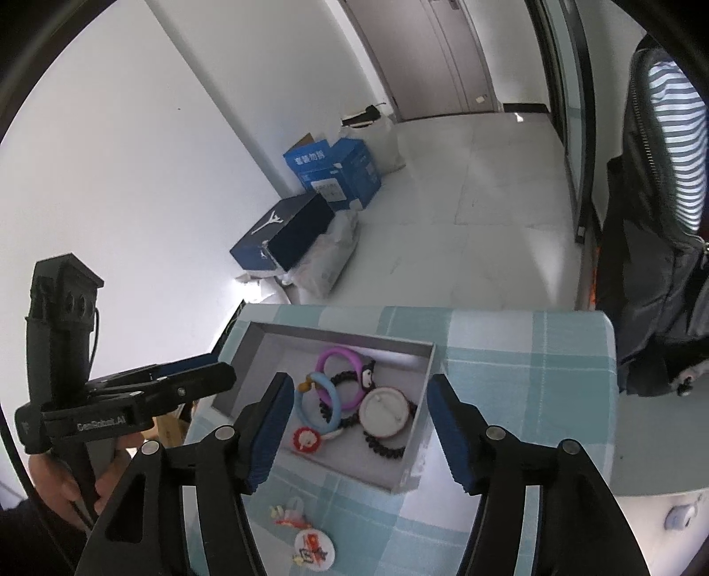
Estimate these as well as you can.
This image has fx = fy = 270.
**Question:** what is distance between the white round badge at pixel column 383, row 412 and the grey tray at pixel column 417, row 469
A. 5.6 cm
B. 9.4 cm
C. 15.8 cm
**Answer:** A.

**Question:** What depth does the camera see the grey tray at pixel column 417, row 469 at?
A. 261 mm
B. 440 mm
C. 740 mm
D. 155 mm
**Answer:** D.

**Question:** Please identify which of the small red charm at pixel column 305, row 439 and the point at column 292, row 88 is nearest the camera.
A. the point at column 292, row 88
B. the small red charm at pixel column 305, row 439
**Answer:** B.

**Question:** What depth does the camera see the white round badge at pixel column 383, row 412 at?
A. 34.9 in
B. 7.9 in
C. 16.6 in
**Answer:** B.

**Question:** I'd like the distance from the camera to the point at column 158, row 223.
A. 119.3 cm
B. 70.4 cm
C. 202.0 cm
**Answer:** B.

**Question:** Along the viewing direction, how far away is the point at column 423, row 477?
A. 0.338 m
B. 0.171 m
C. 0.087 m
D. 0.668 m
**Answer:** B.

